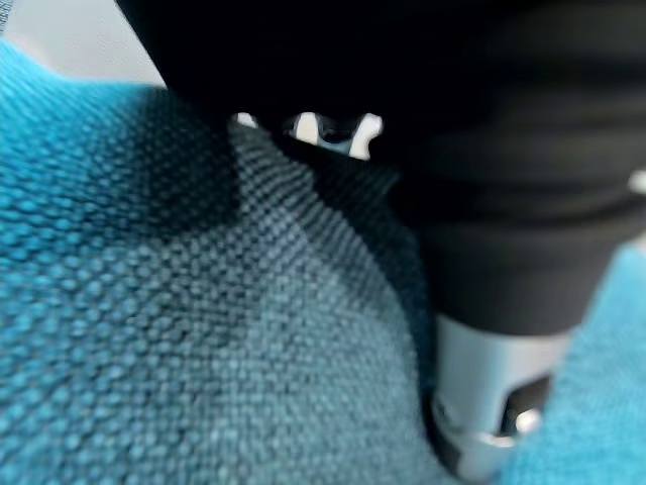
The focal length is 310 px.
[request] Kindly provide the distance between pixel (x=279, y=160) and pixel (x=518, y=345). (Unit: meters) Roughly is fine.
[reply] 0.07 meters
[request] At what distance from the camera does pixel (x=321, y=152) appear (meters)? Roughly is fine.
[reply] 0.08 meters
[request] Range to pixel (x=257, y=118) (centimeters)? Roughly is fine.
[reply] 9 centimeters
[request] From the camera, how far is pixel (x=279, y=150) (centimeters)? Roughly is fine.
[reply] 8 centimeters
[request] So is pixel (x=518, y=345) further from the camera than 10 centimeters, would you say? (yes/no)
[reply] no
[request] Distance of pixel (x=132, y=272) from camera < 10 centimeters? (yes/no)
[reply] yes
